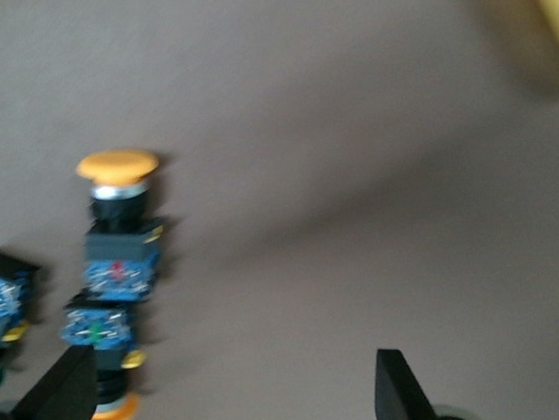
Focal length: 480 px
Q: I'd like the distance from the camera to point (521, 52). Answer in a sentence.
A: The depth is 26 cm.
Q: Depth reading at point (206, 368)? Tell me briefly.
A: Somewhere near 31 cm.
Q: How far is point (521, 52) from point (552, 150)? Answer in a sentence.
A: I get 6 cm.
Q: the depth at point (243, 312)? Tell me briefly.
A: Maybe 30 cm.
